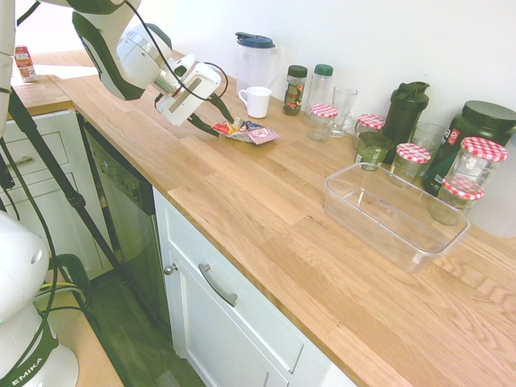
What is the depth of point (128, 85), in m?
0.677
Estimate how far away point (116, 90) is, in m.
0.683
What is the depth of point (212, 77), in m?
0.799
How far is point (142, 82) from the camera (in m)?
0.700
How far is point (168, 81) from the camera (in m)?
0.795
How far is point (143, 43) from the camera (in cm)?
67.4
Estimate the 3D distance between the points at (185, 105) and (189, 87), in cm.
5.4
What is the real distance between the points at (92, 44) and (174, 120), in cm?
36.0
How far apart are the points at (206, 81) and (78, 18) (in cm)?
33.9
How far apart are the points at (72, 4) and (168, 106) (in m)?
0.377
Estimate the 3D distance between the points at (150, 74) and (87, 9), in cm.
21.5
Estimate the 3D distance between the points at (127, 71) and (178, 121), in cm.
24.1
